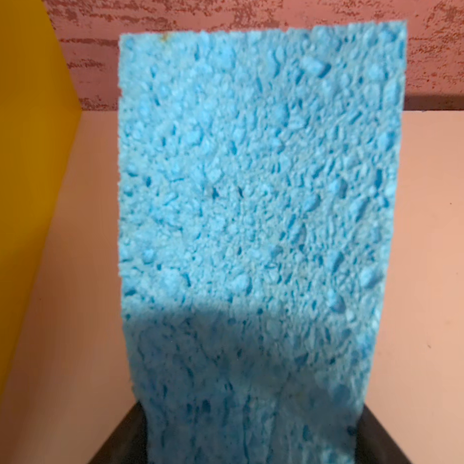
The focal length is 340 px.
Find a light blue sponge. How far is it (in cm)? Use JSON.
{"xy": [260, 240], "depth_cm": 7.6}
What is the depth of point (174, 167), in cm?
7.6
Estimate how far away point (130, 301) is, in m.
0.08
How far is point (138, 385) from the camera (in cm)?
8.0
